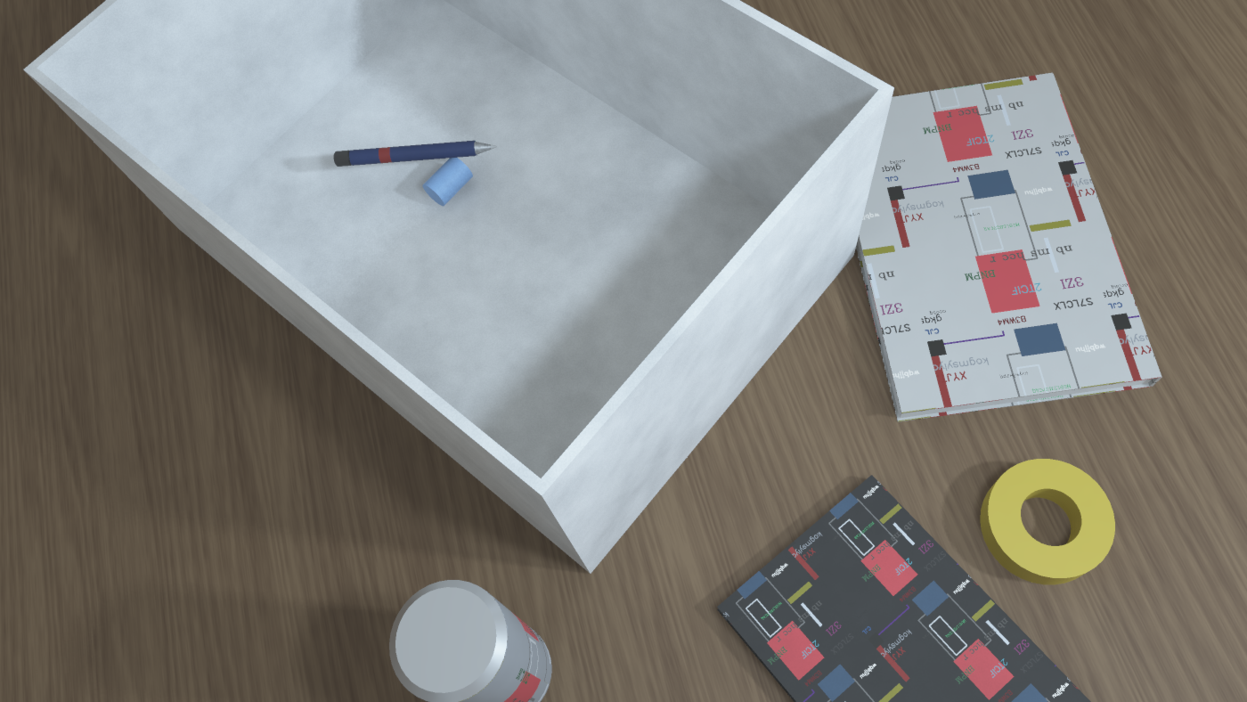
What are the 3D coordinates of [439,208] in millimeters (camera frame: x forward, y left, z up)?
(689, 125, 97)

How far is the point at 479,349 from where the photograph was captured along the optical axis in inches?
25.38

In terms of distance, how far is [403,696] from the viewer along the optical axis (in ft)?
1.863

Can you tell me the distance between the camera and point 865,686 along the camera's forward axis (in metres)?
0.538

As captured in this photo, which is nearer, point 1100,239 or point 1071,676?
point 1071,676

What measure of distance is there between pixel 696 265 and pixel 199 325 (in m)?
0.330

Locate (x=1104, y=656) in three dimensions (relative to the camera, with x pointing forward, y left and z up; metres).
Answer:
(0.543, -0.256, -0.163)

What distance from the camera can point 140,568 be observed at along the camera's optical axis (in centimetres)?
61.1

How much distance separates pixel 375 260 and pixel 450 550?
0.204 metres

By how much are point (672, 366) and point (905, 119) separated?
0.301m

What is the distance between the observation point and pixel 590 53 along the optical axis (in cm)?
67.0

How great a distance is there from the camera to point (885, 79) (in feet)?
2.300

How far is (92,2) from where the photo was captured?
2.618 feet

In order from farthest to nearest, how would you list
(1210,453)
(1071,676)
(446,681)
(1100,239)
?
(1100,239) → (1210,453) → (1071,676) → (446,681)

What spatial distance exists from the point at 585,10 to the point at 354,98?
202 millimetres

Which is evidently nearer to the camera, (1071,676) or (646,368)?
(646,368)

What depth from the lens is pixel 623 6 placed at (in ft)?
1.954
